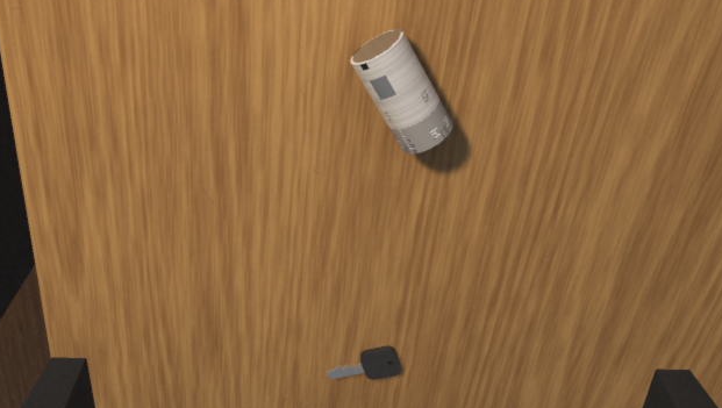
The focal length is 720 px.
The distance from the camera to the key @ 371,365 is 425 mm.
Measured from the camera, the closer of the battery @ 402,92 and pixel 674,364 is the battery @ 402,92.
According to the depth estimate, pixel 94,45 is 324 mm from the camera.
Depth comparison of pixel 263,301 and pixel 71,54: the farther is pixel 263,301.
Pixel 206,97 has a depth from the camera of 338 mm.
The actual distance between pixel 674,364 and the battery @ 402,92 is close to 249 mm.
